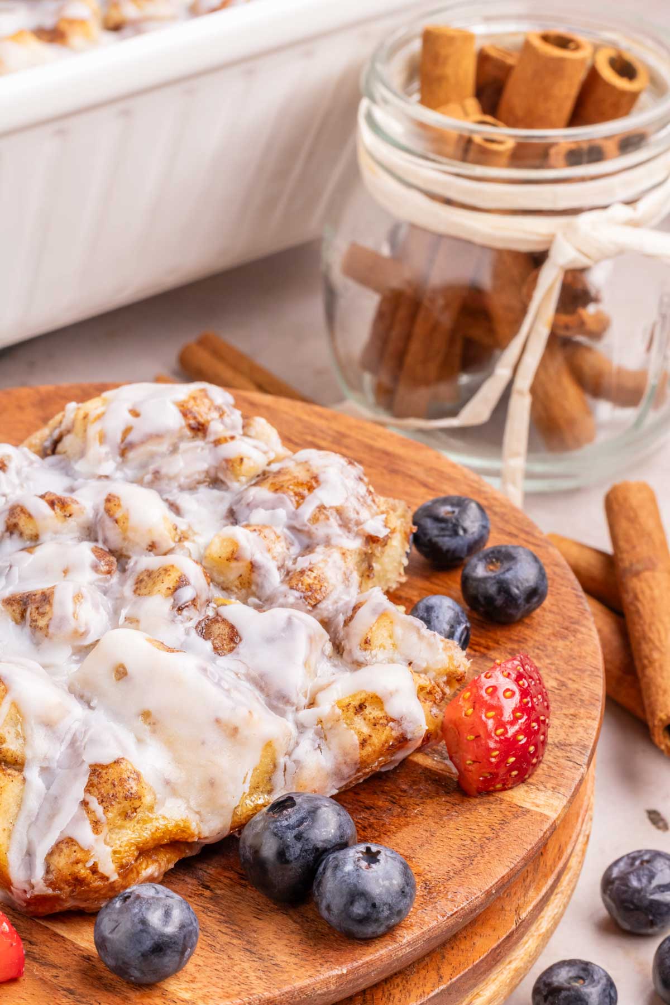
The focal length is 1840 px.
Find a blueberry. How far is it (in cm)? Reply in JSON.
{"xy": [292, 843], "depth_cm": 24.6}
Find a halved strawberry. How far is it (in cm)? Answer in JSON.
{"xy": [498, 727], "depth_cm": 26.1}
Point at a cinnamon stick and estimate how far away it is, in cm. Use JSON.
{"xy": [403, 311], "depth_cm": 37.4}
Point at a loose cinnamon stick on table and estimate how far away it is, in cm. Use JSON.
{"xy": [618, 659], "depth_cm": 33.3}
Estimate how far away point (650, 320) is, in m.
0.37
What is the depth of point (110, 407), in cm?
30.0
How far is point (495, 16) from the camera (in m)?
0.39
